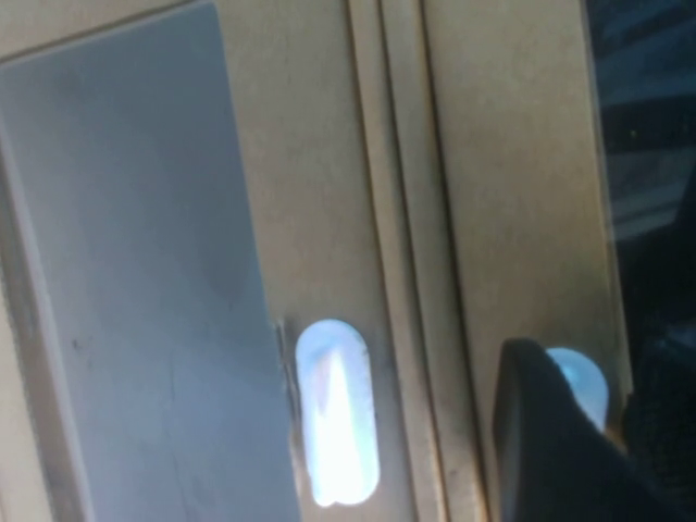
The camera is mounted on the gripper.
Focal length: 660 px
The spot at column 585, row 63 is at a depth of 4.2 inches.
The spot at column 446, row 288 is at a depth of 4.7 inches.
The spot at column 673, row 491 is at a depth of 4.0 inches.
The spot at column 396, row 78 is at a depth of 4.6 inches.
The spot at column 470, row 246 is at a depth of 4.6 inches.
The spot at column 338, row 425 is at a depth of 5.1 inches.
The distance of the spot at column 673, row 491 from the spot at column 585, row 63 is about 2.7 inches.
